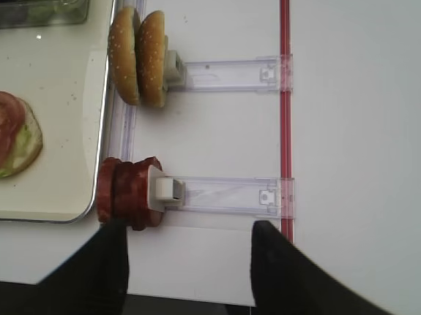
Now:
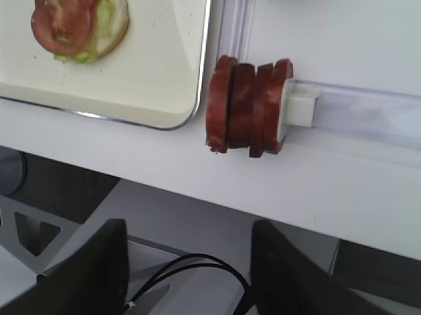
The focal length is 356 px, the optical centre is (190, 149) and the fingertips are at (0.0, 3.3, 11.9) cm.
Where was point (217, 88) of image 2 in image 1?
[103, 174]
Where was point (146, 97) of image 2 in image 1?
[52, 203]
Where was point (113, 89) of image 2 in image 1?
[24, 199]
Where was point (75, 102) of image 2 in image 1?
out of view
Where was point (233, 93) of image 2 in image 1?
[116, 179]
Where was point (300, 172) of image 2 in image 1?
[177, 249]
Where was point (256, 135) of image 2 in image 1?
[133, 206]
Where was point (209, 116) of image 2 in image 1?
[97, 194]
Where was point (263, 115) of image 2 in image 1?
[137, 189]
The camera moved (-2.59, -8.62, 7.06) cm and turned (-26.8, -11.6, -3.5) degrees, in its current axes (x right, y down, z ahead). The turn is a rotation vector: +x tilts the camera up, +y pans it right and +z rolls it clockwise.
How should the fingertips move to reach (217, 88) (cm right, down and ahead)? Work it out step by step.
In image 1: (103, 174)
Lens distortion: small
Corrected for the turn = (103, 174) rotated by (26.8, 11.6, 3.5) degrees = (178, -3)
Shift in y = -3 - 88 = -91 px
Pixels from centre = -3 - 149 = -152 px
Depth = (focal length × move down - pixels from centre × move ahead) / shift = (356 × (-8.62) - (-152) × 7.06) / (-91) = (-3068.72 - (-1073.12)) / (-91) = -1995.6 / (-91) = 21.9 cm
Right of the camera = (x - centre x) × depth / focal length = (217 - 190) × 21.9 / 356 = 1.7 cm
Down from the camera = (y - centre y) × depth / focal length = (88 - 149) × 21.9 / 356 = -3.8 cm
From the fingertips = (right, down, depth) - fingertips = (1.7, -3.8, 21.9) - (0.0, 3.3, 11.9) = (1.7, -7.1, 10.0) cm
Between the fingers? no
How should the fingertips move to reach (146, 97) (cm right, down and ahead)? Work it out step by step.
In image 1: (52, 203)
Lens distortion: small
Corrected for the turn = (52, 203) rotated by (26.8, 11.6, 3.5) degrees = (129, 27)
Shift in y = 27 - 97 = -70 px
Pixels from centre = 27 - 149 = -122 px
Depth = (focal length × move down - pixels from centre × move ahead) / shift = (356 × (-8.62) - (-122) × 7.06) / (-70) = (-3068.72 - (-861.32)) / (-70) = -2207.4 / (-70) = 31.5 cm
Right of the camera = (x - centre x) × depth / focal length = (146 - 190) × 31.5 / 356 = -3.9 cm
Down from the camera = (y - centre y) × depth / focal length = (97 - 149) × 31.5 / 356 = -4.6 cm
From the fingertips = (right, down, depth) - fingertips = (-3.9, -4.6, 31.5) - (0.0, 3.3, 11.9) = (-3.9, -7.9, 19.6) cm
Between the fingers? no
